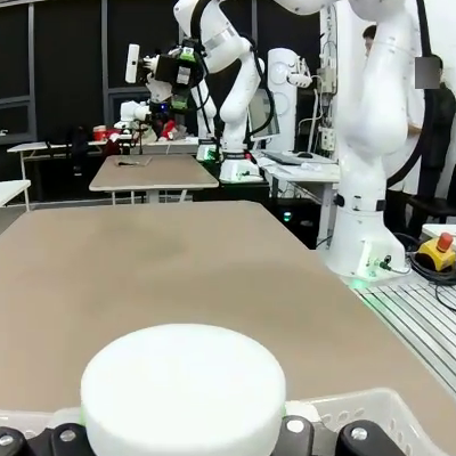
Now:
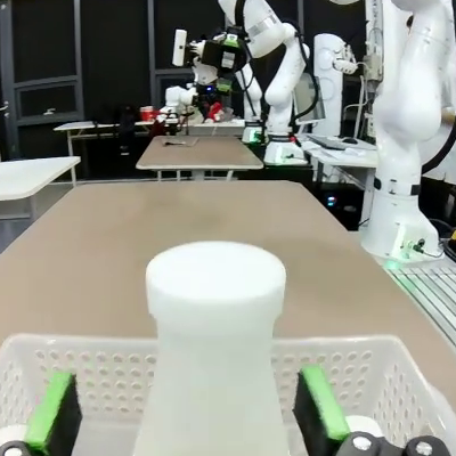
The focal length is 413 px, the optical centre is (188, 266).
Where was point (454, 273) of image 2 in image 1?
[423, 288]
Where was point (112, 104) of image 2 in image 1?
[65, 124]
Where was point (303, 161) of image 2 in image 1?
[259, 178]
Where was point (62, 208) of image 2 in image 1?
[10, 237]
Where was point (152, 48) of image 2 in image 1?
[105, 66]
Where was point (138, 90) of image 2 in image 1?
[91, 110]
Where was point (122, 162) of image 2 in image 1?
[75, 183]
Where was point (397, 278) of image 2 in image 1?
[365, 299]
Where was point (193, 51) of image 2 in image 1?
[146, 67]
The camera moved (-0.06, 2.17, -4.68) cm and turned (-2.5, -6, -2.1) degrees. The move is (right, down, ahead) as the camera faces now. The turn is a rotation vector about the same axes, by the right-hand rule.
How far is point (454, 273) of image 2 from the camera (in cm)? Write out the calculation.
In image 1: (423, 288)
Lens distortion: too large to triangulate
Depth by eye ~ 84.3 cm
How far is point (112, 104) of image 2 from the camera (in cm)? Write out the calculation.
In image 1: (65, 124)
Lens distortion: too large to triangulate
Depth by eye ~ 451.3 cm
